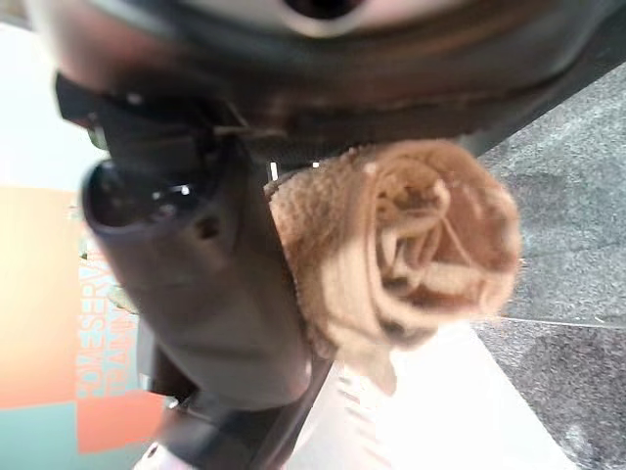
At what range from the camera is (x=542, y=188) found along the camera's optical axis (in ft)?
1.690

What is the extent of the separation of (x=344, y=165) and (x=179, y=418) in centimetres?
15.0

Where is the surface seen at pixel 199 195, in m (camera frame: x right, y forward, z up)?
(-0.020, 0.053, 0.009)

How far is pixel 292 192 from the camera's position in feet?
0.293

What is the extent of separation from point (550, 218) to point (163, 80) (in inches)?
24.50

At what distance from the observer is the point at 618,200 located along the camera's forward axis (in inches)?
16.80

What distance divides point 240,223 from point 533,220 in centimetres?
61.5

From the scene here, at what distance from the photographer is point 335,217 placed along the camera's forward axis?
7.8cm

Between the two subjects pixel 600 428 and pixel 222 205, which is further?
pixel 600 428

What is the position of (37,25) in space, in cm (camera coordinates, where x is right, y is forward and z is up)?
(-4.2, 4.5, 3.4)

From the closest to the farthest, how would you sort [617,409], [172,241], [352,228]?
[172,241]
[352,228]
[617,409]

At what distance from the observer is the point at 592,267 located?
17.49 inches

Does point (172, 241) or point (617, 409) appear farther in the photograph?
point (617, 409)

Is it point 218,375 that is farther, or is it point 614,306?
point 614,306

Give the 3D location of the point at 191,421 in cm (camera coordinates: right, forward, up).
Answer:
(-5.7, 14.5, -8.6)

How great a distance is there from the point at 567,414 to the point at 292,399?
599 mm

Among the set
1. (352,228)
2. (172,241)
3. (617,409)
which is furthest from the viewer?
(617,409)

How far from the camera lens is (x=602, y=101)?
0.455 meters

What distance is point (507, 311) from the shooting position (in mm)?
544

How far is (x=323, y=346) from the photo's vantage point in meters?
0.092

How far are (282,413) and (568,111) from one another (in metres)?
0.644

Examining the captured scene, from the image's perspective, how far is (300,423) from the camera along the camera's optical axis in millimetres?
152
